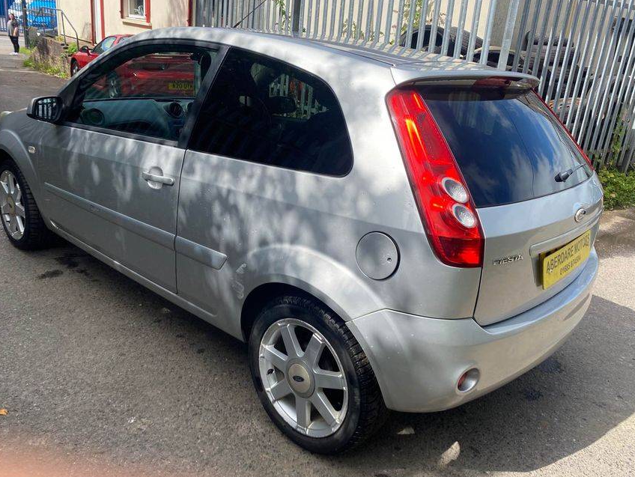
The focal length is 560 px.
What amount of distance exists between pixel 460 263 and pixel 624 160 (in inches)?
262

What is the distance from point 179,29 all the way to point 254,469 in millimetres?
2262

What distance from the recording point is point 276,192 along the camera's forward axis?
7.93ft

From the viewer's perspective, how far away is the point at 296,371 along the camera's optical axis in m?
2.46

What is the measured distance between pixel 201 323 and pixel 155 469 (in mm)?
1269

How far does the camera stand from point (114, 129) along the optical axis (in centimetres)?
334

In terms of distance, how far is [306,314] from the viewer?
91.5 inches

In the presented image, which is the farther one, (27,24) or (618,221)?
(27,24)

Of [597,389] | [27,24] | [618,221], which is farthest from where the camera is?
[27,24]

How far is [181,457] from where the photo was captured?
2445mm

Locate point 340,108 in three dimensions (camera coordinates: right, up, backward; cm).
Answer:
(9, 53, -228)

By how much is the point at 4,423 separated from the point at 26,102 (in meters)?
10.7

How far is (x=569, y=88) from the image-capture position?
6206 mm

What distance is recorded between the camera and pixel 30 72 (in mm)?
17687

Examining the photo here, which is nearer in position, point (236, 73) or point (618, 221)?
point (236, 73)

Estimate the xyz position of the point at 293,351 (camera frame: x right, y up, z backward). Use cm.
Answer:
(-10, -49, -246)

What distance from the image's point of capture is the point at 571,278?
265 centimetres

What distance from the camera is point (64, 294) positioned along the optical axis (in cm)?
377

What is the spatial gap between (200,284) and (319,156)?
0.97m

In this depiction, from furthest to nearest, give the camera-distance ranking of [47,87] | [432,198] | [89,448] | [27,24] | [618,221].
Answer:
1. [27,24]
2. [47,87]
3. [618,221]
4. [89,448]
5. [432,198]

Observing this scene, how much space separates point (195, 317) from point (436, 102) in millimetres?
2151

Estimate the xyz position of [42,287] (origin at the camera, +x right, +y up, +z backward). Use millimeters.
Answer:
(-1855, -328, -3851)

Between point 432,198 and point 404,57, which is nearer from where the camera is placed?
point 432,198
